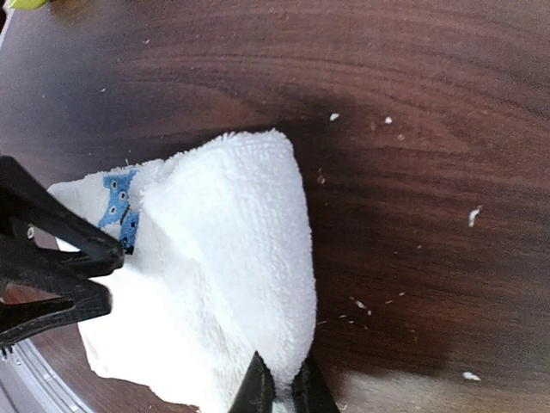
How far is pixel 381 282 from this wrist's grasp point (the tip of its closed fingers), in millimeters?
47

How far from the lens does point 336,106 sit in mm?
111

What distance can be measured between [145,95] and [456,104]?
0.158 meters

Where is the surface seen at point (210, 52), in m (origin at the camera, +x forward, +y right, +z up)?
(0.133, -0.035, 0.077)

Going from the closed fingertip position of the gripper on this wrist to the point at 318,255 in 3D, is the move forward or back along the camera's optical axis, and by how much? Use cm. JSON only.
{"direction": "forward", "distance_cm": 2.2}

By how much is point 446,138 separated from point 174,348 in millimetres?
141

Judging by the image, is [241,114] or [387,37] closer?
[387,37]

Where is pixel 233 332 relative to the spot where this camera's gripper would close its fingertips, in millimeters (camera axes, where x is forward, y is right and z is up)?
(1, -17, 11)

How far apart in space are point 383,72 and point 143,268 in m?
0.129

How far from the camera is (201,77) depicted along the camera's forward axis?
134mm

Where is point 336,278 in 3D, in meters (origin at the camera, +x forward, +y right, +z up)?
(0.112, 0.023, -0.029)

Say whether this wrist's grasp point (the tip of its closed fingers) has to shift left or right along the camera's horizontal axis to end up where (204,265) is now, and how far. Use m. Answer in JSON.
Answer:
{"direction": "left", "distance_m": 0.028}

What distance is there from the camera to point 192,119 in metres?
0.136

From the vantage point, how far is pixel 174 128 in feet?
0.462

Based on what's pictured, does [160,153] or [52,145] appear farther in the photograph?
[52,145]

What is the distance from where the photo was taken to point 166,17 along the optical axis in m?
0.145

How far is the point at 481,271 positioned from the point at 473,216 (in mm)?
22

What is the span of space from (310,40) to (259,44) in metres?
0.025

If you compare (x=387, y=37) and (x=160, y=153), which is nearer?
(x=387, y=37)

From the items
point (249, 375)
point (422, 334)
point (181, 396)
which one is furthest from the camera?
point (181, 396)

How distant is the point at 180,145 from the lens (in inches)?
5.47

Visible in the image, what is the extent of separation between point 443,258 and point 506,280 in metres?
0.030

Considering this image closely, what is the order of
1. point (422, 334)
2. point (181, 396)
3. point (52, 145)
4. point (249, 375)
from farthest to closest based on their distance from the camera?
point (52, 145)
point (181, 396)
point (422, 334)
point (249, 375)

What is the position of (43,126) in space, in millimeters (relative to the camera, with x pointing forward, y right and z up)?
(206, -223, 74)

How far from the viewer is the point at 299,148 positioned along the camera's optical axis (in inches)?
4.59

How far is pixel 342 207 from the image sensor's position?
11.1 centimetres

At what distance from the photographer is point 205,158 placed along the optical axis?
9.5 centimetres
